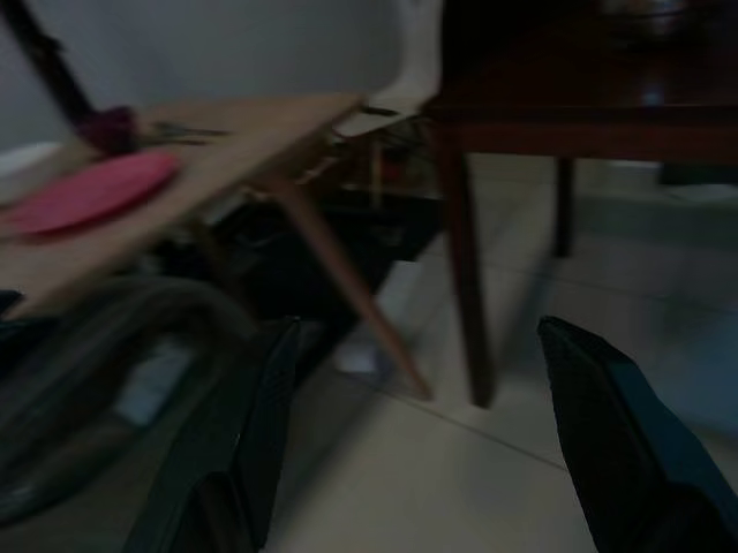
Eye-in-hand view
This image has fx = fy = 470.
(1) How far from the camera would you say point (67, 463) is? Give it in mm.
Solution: about 617 mm
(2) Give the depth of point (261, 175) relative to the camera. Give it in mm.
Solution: about 570 mm
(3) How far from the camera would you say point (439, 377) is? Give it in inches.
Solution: about 41.8 in
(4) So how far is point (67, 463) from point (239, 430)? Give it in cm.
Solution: about 70.7 cm
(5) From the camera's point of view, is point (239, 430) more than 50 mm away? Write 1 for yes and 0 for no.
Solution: 1
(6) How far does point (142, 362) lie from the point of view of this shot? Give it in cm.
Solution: about 69.2 cm
